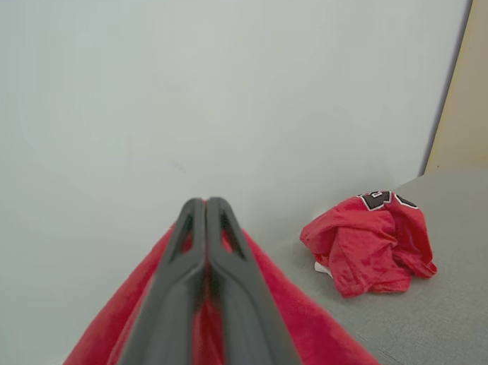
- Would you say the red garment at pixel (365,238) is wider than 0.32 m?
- no
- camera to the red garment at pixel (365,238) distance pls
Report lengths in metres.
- 0.490 m
